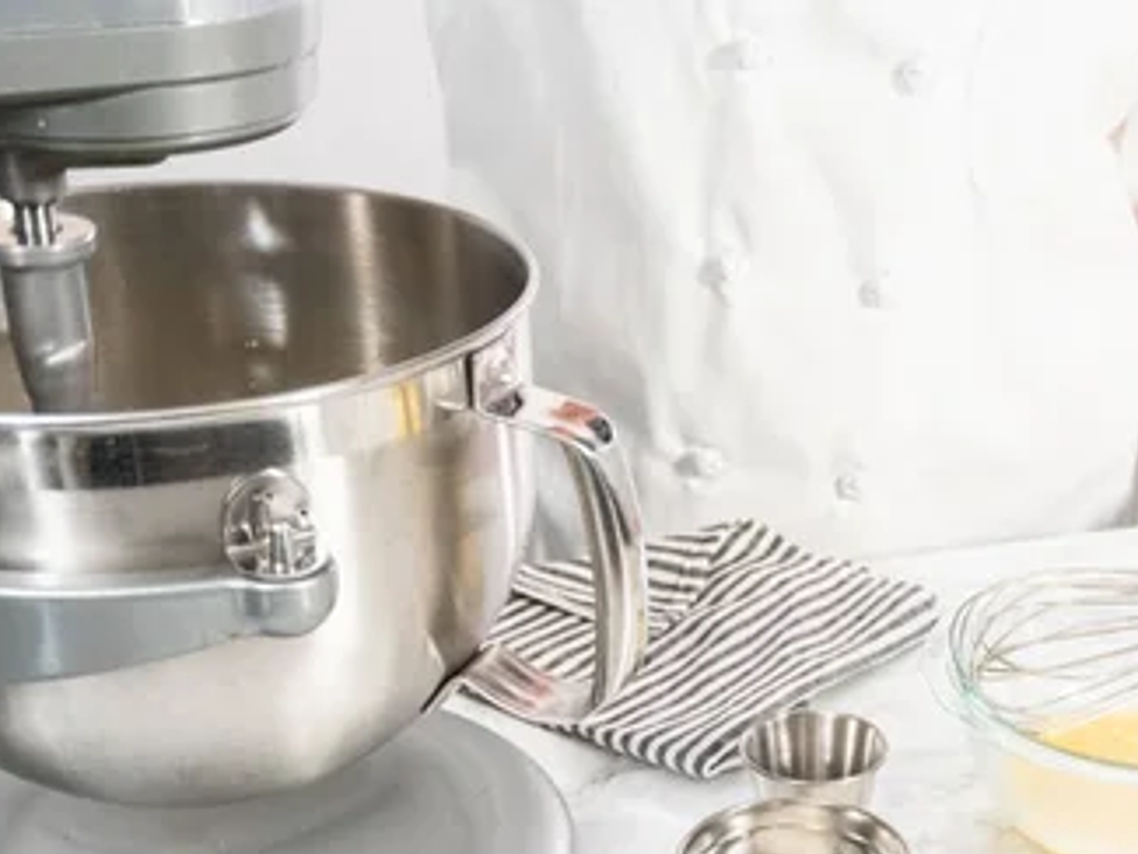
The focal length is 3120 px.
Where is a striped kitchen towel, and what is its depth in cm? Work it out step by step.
Position in the image: (719, 638)
Edge pixels: (495, 638), (933, 610)
Apparent size = √((933 - 495)² + (638 - 610)²) = 439 px
True size ≈ 17.6 cm
Distance from the camera = focal length × true size / apparent size = 3120 × 17.6 / 439 = 125.1 cm
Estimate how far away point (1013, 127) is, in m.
1.432
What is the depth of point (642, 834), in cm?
114.3
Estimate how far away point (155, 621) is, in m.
0.960
